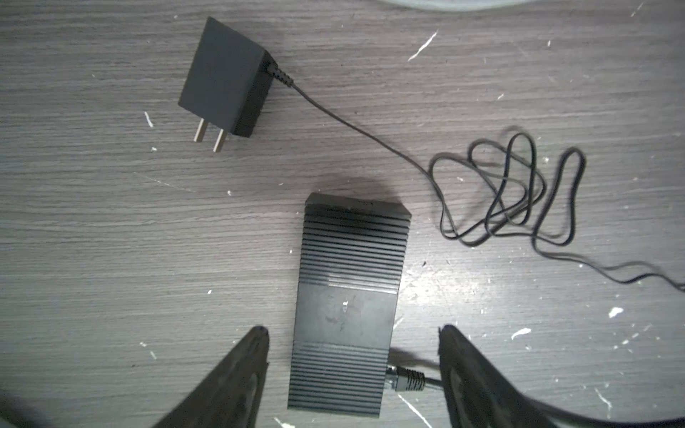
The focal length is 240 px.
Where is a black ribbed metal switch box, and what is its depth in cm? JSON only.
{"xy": [355, 234], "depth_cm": 14.8}
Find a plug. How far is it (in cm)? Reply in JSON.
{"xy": [229, 81], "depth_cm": 13.4}
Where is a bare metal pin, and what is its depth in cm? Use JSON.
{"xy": [203, 122], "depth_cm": 14.6}
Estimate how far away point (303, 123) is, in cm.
16.2
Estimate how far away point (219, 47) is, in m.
0.13
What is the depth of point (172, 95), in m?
0.16
